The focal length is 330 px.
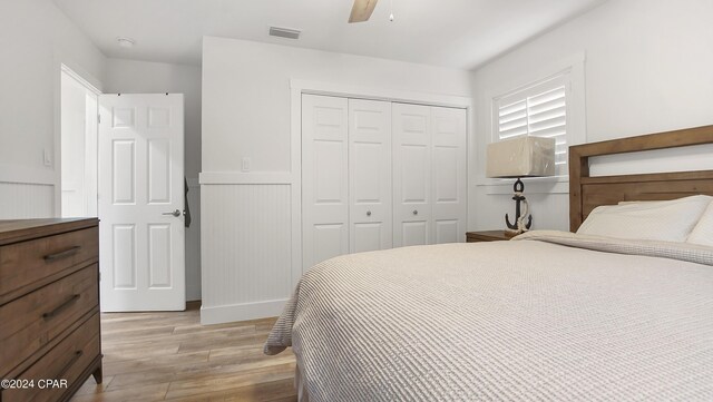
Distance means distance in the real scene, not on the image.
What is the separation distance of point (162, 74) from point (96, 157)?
3.26 ft

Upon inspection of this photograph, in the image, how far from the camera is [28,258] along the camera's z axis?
4.00 ft

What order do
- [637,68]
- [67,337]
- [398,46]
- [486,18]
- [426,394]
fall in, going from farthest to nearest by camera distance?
[398,46]
[486,18]
[637,68]
[67,337]
[426,394]

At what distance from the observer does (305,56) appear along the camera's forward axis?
297cm

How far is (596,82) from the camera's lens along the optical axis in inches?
91.7

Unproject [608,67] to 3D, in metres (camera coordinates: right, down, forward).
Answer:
(1.72, -0.91, 2.25)

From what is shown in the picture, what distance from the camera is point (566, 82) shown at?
8.38 feet

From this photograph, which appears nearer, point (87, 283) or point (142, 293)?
point (87, 283)

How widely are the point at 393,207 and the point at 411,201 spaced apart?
210mm

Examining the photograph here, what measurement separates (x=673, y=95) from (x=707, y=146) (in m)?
0.36

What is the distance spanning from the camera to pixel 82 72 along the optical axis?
8.51ft

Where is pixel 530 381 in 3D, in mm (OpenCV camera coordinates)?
(258, 267, 489)

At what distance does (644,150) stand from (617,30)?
0.84 m

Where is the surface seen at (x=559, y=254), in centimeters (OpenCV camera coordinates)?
(86, 23, 139)

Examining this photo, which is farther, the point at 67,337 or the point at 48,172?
the point at 48,172

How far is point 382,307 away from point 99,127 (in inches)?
129

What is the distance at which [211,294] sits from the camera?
2.71m

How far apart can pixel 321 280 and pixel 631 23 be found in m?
2.53

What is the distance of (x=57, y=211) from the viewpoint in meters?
2.22

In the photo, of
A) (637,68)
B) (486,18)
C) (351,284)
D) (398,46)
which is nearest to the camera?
(351,284)

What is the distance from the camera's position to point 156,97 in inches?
118

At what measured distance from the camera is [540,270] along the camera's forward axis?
1094 millimetres
